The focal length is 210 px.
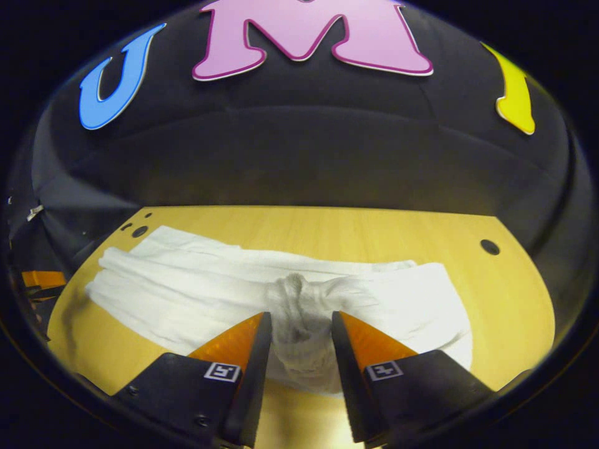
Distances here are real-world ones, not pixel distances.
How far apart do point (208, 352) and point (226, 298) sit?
0.178 meters

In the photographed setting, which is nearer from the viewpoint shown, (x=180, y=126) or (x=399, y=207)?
(x=180, y=126)

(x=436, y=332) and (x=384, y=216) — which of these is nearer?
(x=436, y=332)

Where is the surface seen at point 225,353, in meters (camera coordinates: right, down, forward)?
(-0.039, 0.076, 0.078)

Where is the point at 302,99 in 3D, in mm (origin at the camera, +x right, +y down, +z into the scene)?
(4, -214, 246)

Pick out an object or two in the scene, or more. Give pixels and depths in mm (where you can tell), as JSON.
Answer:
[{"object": "trousers", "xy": [180, 293], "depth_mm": 248}, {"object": "bunched waistband", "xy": [299, 299]}]

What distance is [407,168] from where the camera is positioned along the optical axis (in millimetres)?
322

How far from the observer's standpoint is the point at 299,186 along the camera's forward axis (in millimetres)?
391

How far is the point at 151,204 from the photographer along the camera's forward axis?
1.554 feet

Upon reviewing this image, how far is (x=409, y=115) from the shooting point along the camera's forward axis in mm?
240

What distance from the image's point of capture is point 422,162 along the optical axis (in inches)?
12.01

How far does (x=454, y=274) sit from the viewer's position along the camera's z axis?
9.96 inches

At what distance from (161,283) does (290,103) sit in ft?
1.263

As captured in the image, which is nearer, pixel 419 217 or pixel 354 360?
pixel 354 360

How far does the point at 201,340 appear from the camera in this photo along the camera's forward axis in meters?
0.190

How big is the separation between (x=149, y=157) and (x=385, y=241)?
53.5 cm

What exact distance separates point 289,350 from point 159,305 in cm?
23.1

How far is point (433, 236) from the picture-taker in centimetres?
33.7
